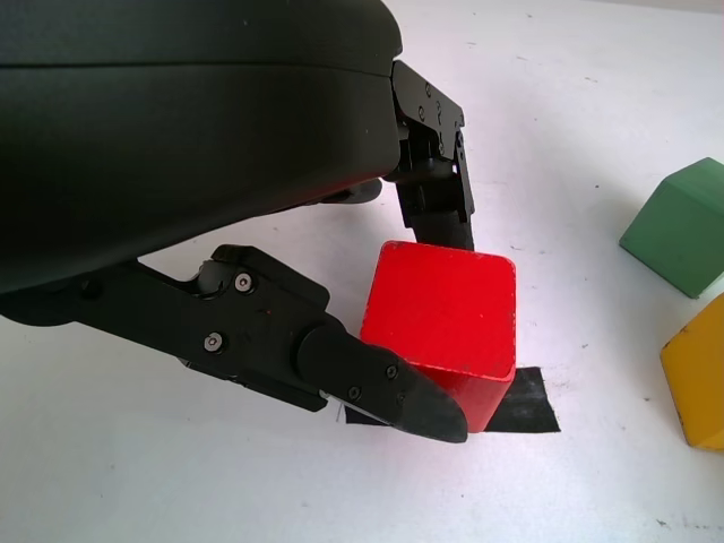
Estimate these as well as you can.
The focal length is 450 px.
- How far away does the surface at column 17, row 448 sit from the point where this was shot?
[A] 0.29 meters
[B] 0.16 meters
- B
- The surface at column 550, row 322 or the surface at column 161, row 526: which one is farther away from the camera?
[A] the surface at column 550, row 322
[B] the surface at column 161, row 526
- A
- I'm trying to figure out if the surface at column 34, row 487 or the surface at column 553, row 321 is closer to the camera. Which?
[A] the surface at column 553, row 321
[B] the surface at column 34, row 487
- B
- Find the distance between the surface at column 376, row 233 and the camera.
[A] 0.13 meters
[B] 0.08 meters
[C] 0.22 meters
[D] 0.05 meters
- C
